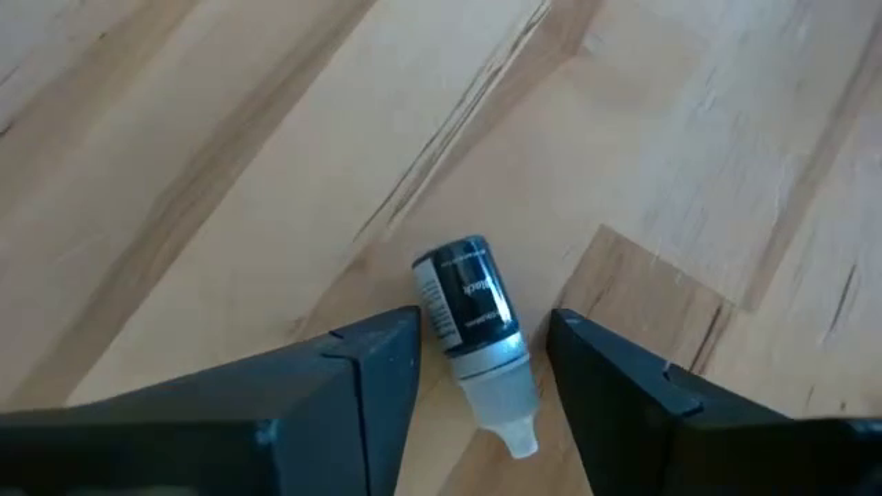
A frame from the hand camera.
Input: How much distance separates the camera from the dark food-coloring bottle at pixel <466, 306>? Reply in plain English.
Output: The depth of the dark food-coloring bottle at pixel <466, 306> is 0.09 m.
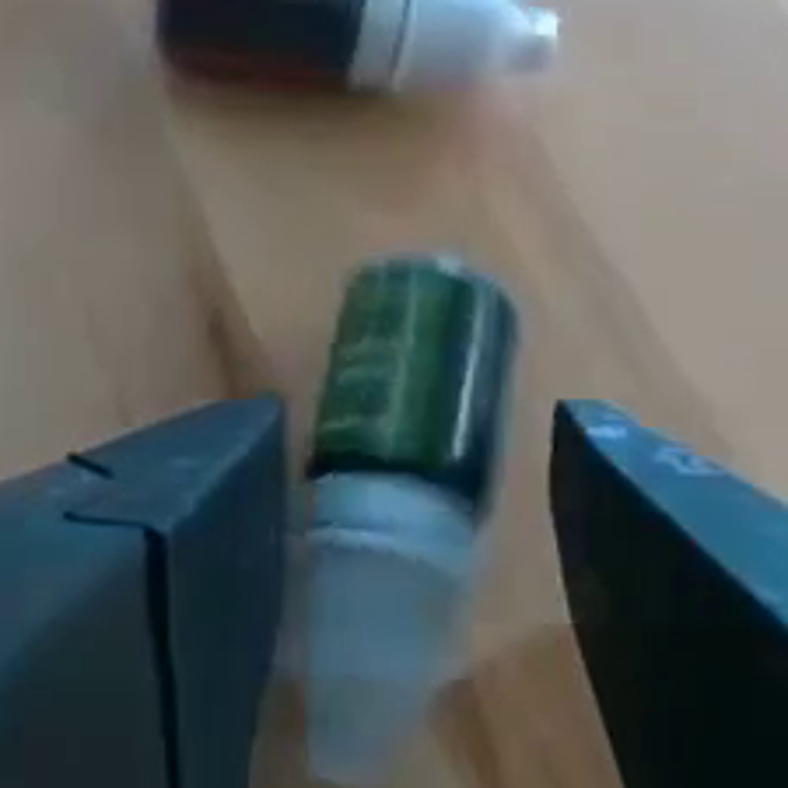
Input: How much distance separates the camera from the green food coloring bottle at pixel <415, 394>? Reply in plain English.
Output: The depth of the green food coloring bottle at pixel <415, 394> is 0.11 m.
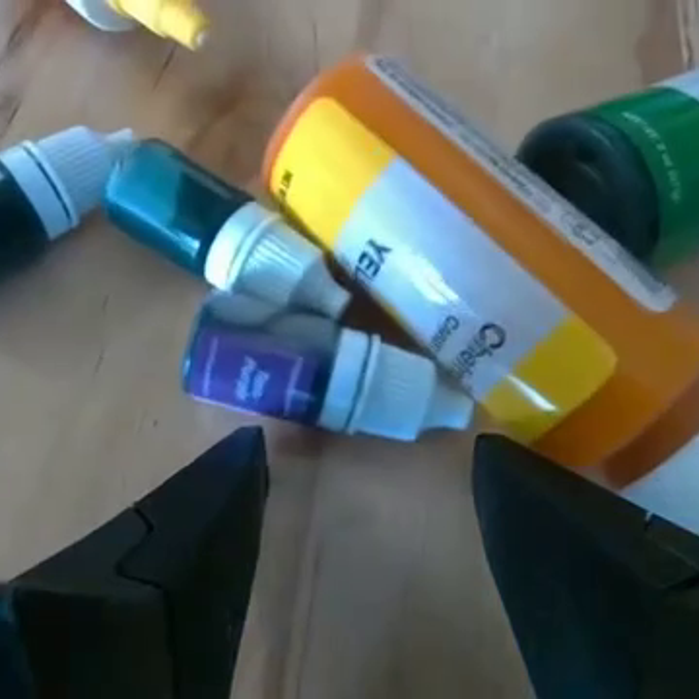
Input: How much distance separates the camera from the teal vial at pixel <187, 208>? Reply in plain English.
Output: The depth of the teal vial at pixel <187, 208> is 0.11 m.
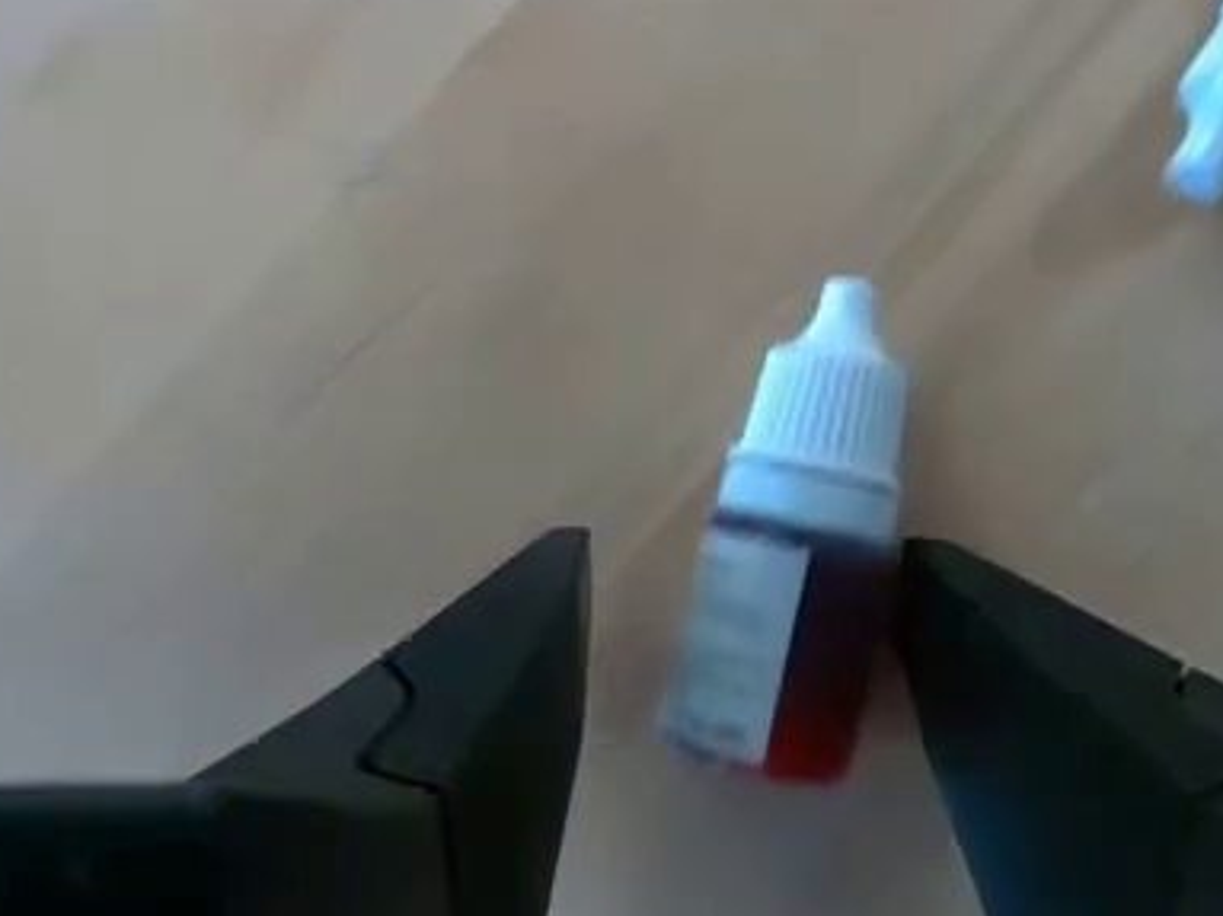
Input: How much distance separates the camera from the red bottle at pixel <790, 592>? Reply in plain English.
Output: The depth of the red bottle at pixel <790, 592> is 0.09 m.
